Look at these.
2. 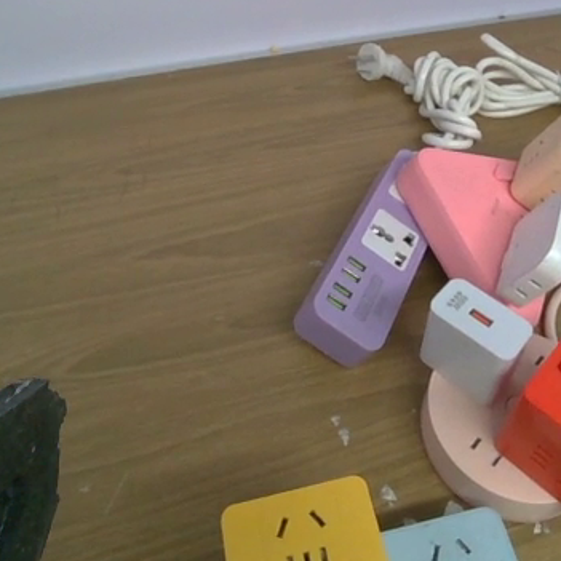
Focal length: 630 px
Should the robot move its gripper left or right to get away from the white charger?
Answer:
left
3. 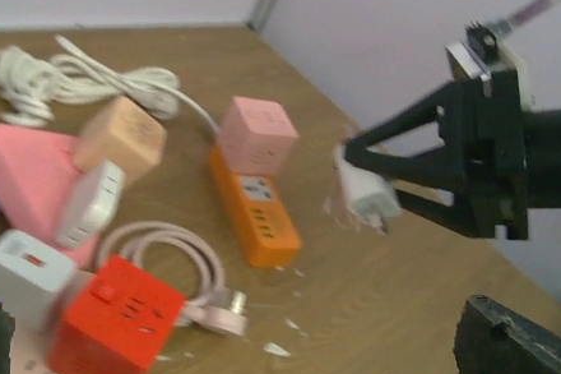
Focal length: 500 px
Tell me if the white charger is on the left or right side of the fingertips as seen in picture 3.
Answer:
left
